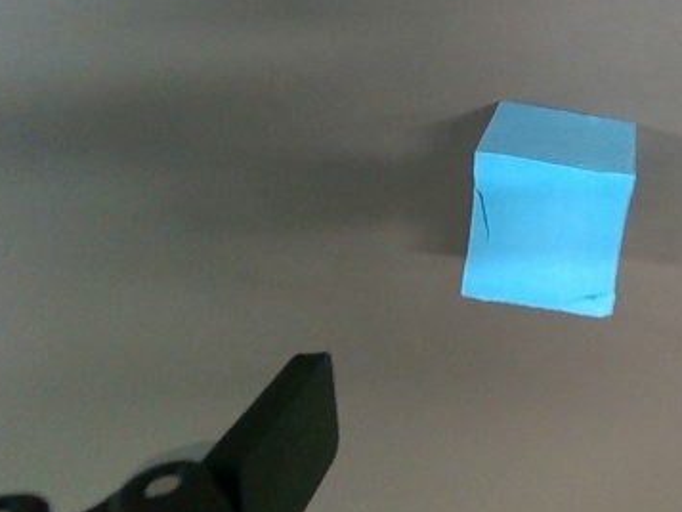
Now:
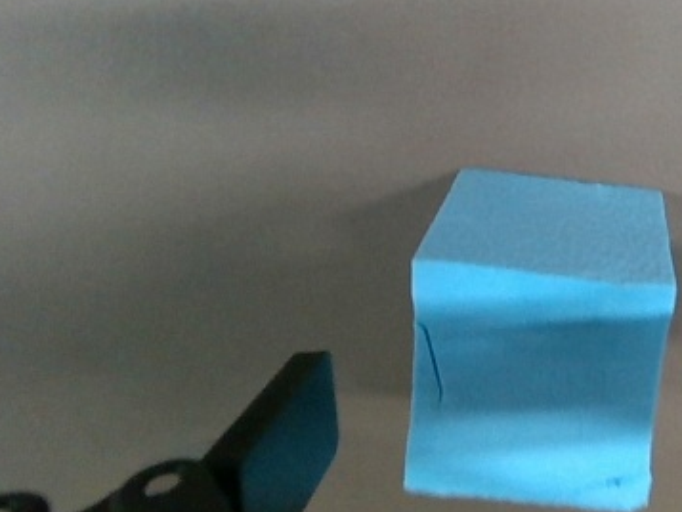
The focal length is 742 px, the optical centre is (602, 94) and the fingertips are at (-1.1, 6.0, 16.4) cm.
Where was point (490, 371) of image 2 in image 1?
[522, 220]
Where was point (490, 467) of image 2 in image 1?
[515, 283]
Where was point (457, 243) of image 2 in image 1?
[502, 144]
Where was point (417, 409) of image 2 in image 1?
[473, 244]
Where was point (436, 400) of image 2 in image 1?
[485, 239]
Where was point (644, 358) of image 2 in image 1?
[613, 218]
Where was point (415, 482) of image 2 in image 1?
[468, 292]
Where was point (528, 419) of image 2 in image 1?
[542, 247]
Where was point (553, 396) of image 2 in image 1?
[556, 233]
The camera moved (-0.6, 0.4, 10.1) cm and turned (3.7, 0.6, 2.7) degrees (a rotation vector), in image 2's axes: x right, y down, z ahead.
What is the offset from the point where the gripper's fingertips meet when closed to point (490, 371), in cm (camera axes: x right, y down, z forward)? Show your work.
Match in image 1: (522, 220)
Lens distortion: small
With the camera's turn undone = (522, 220) rotated by (-3.7, -0.6, -2.7) degrees = (520, 274)
Parallax in y = 274 − 371 = -97 px
Pixels from centre = 274 − 94 = 180 px
Depth = (focal length × move down − pixels from centre × move ahead) / parallax = (742 × 0.4 − 180 × 10.1) / (-97) = (296.8 − 1818) / (-97) = -1521.2 / (-97) = 15.7 cm
Right of the camera = (x − centre x) × depth / focal length = (490 − 602) × 15.7 / 742 = -2.4 cm
Down from the camera = (y − centre y) × depth / focal length = (371 − 94) × 15.7 / 742 = 5.9 cm
Offset = (right, down, depth) − fingertips = (-2.4, 5.9, 15.7) − (-1.1, 6.0, 16.4) = (-1.3, -0.1, -0.7) cm
Is that point where the fingertips would close? yes
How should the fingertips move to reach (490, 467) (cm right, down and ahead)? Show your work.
Match in image 1: (515, 283)
Lens distortion: small
With the camera's turn undone = (515, 283) rotated by (-3.7, -0.6, -2.7) degrees = (516, 339)
Parallax in y = 339 − 467 = -128 px
Pixels from centre = 339 − 94 = 245 px
Depth = (focal length × move down − pixels from centre × move ahead) / parallax = (742 × 0.4 − 245 × 10.1) / (-128) = (296.8 − 2474.5) / (-128) = -2177.7 / (-128) = 17.0 cm
Right of the camera = (x − centre x) × depth / focal length = (490 − 602) × 17.0 / 742 = -2.6 cm
Down from the camera = (y − centre y) × depth / focal length = (467 − 94) × 17.0 / 742 = 8.5 cm
Offset = (right, down, depth) − fingertips = (-2.6, 8.5, 17.0) − (-1.1, 6.0, 16.4) = (-1.5, 2.5, 0.6) cm
Is that point where the fingertips would close? no
